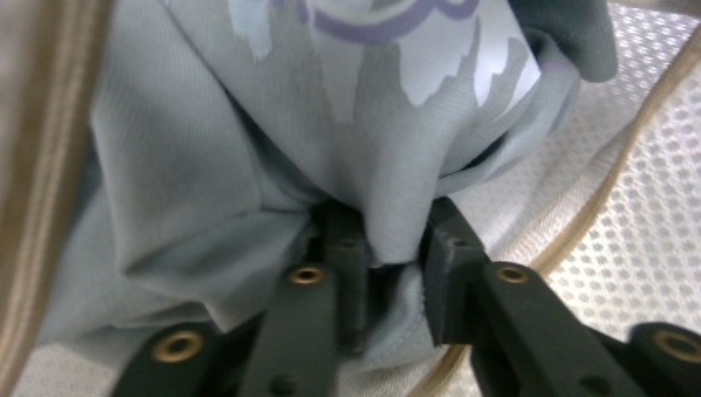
> In the actual world, the spot at pixel [329, 310] is how far from the spot at pixel [296, 192], in cm?
Around 3.6 cm.
> What depth would a depth sensor at the camera report for the spot at pixel [329, 310], in cm?
Around 6.2 cm.
> From where this photo was taken, how far away is the spot at pixel [313, 182], in cm?
Around 8.8 cm.
> What's the as-the-crow-flies distance from the spot at pixel [149, 19] to the spot at pixel [313, 182], in cm?
Around 5.0 cm.
> does the camera sit more than 6 cm from the spot at pixel [149, 19]
Yes.
> Tell me how far it is between the spot at pixel [323, 167] and the spot at pixel [402, 308]. Report lengths in cm.
Around 3.9 cm.
